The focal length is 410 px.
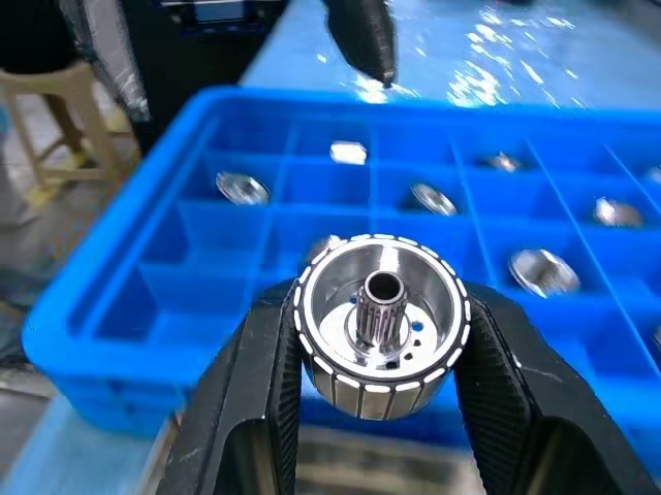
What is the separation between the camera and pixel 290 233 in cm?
22.0

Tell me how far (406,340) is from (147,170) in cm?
17.7

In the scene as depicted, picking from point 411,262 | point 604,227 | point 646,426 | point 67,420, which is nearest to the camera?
point 411,262

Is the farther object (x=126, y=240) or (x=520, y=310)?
(x=126, y=240)

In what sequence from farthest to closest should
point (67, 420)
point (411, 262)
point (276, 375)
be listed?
point (67, 420) → point (411, 262) → point (276, 375)

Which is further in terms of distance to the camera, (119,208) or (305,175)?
(305,175)

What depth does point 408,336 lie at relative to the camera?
0.083 metres

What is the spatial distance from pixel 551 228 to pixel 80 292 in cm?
21.9

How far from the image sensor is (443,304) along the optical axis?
0.083 metres

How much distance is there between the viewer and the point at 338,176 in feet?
0.818

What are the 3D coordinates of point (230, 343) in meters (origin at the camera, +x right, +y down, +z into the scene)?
(-0.017, 0.017, 0.072)

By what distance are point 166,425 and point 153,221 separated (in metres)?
0.098

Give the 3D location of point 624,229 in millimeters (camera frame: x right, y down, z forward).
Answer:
(157, -9, 211)

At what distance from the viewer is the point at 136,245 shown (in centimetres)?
18.4

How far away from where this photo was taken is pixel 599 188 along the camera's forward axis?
0.788ft

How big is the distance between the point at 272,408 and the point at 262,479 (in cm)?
1.2

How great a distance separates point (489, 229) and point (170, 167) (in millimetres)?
172

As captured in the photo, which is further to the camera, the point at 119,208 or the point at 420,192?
the point at 420,192

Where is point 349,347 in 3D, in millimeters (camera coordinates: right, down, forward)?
(5, 20, 82)

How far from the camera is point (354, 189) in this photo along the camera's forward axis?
252 mm

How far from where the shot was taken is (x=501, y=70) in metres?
0.477

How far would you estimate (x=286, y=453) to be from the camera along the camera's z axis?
0.066 metres
